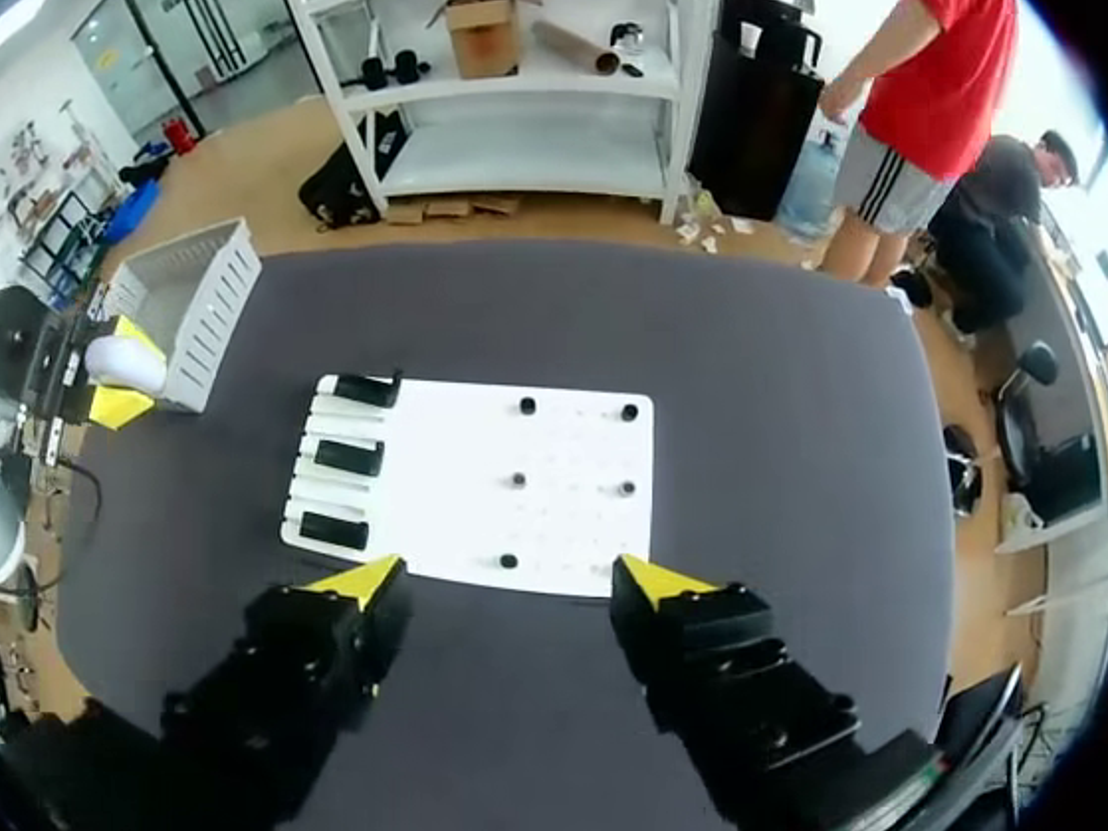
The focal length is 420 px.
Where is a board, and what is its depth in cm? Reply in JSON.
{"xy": [565, 484], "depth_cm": 30.9}
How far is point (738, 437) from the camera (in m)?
0.316
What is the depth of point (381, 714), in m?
0.252
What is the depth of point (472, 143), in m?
1.461
